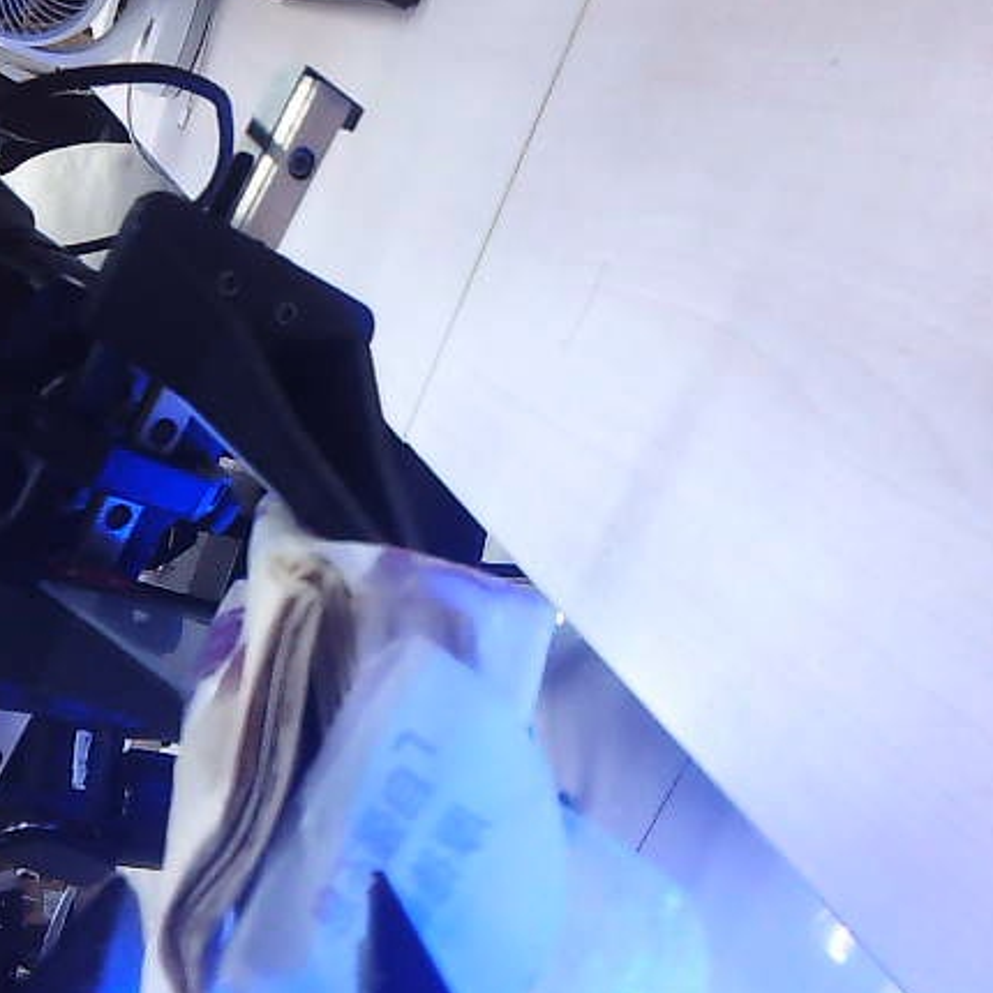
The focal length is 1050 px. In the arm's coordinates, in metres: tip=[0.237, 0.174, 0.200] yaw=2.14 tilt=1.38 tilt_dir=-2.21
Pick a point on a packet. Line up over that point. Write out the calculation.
Packet: at (460, 809)
Going straight down, the gripper lands at: (354, 908)
Error right in the image ~ 0.003 m
Error up in the image ~ 0.010 m
Image right, in the arm's axes = (cos(yaw), sin(yaw)) = (cos(2.14), sin(2.14)) = (-0.539, 0.842)
Image up, in the arm's axes = (-sin(yaw), cos(yaw)) = (-0.842, -0.539)
Move = error right * image right + error up * image up = 0.003 * (-0.539, 0.842) + 0.010 * (-0.842, -0.539) = (-0.010, -0.003) m
Goal = tip + move = (0.237, 0.174) + (-0.010, -0.003) = (0.227, 0.171) m
Distance to move = sqrt((-0.010)**2 + (-0.003)**2) = 0.010 m
Lined up to begin with (within 0.02 m)? 0.010 < 0.02, so yes
